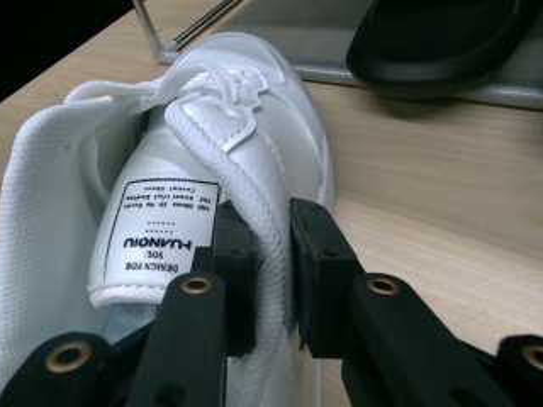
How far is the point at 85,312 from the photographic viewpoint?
0.105 meters

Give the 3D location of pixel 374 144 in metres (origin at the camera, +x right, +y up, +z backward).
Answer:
(0.060, 0.035, -0.224)

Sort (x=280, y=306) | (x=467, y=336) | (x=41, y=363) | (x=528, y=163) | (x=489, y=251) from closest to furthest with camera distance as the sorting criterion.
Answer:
(x=41, y=363) → (x=280, y=306) → (x=467, y=336) → (x=489, y=251) → (x=528, y=163)

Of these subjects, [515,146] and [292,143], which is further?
[515,146]

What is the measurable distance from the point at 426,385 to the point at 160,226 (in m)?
0.075

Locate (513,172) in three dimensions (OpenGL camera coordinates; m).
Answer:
(0.117, 0.015, -0.191)

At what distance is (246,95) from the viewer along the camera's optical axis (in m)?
0.158

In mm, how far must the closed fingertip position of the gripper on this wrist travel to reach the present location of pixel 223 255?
38

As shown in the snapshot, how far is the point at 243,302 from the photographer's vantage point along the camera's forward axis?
77 millimetres

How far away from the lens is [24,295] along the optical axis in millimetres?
85

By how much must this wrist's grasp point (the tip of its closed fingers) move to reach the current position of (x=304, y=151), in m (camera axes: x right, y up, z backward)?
(0.016, 0.030, -0.055)

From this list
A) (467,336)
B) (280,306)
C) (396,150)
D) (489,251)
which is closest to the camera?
(280,306)

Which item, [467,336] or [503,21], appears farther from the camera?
[503,21]

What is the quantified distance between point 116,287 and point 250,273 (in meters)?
0.039

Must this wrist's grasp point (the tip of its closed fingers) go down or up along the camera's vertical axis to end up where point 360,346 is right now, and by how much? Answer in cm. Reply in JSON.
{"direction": "down", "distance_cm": 2.0}

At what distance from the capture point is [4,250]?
3.31 inches

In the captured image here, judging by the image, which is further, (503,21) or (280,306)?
(503,21)

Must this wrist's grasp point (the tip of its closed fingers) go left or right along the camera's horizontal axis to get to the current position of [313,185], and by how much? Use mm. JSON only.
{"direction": "right", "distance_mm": 20}

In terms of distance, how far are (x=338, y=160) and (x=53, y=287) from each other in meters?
0.169

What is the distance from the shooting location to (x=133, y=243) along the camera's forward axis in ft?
0.321

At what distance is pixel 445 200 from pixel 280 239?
0.416 feet

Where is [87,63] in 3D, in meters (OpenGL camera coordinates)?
(-0.217, 0.165, -0.414)

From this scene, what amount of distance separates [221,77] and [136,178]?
0.210 feet

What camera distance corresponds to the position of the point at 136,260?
9.4 centimetres

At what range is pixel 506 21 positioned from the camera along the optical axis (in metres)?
0.211

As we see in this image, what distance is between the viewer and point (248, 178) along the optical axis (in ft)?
0.308

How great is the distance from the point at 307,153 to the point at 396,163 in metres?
0.066
